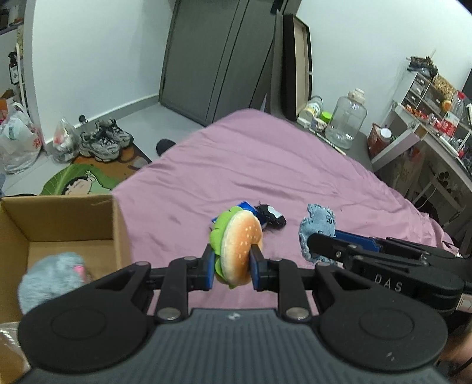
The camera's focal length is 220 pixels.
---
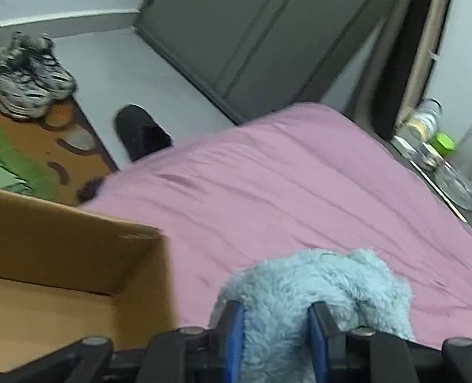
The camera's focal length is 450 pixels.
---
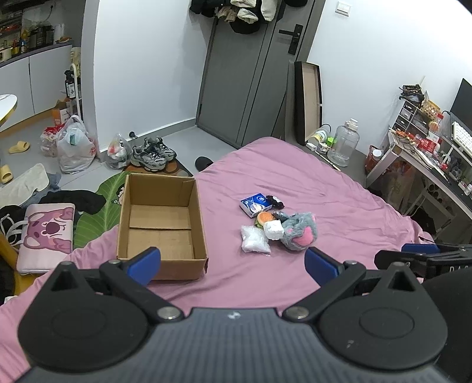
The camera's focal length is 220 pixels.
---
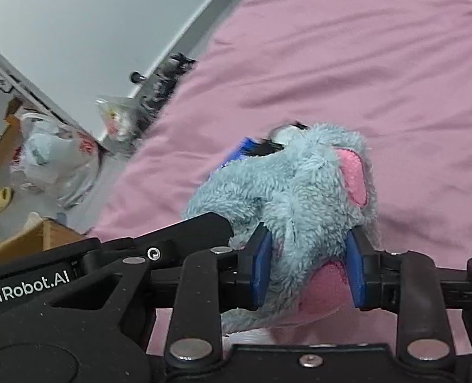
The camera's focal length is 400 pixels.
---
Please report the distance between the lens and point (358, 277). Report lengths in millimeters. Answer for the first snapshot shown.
Roughly 79 mm.

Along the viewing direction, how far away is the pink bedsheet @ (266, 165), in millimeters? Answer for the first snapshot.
Somewhere near 454 mm.

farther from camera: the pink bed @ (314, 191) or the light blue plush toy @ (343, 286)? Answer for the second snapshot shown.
It would be the pink bed.

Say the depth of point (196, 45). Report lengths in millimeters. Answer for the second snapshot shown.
Roughly 1523 mm.

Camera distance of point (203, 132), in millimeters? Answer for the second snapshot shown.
Looks like 1393 mm.

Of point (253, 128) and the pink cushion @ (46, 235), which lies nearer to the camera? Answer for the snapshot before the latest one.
That would be the pink cushion @ (46, 235).

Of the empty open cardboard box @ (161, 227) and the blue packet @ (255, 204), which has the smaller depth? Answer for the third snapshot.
Looks like the empty open cardboard box.

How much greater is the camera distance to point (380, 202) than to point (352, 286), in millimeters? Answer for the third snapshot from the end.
Looks like 454 mm.

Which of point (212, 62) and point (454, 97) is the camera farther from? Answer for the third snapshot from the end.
That would be point (212, 62).

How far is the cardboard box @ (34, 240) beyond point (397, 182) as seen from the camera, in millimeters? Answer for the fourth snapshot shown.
97 mm more distance.

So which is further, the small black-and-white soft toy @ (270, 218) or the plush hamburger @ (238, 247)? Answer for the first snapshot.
The small black-and-white soft toy is farther.

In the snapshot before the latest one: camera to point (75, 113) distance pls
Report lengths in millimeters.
Maybe 1205 mm.

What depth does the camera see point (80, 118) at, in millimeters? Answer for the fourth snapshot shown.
That's 1341 mm.

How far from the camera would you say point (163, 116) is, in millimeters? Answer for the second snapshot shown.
Somewhere near 1349 mm.

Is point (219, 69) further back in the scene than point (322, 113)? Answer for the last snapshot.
yes

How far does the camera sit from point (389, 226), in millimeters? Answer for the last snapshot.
Looks like 261 mm.

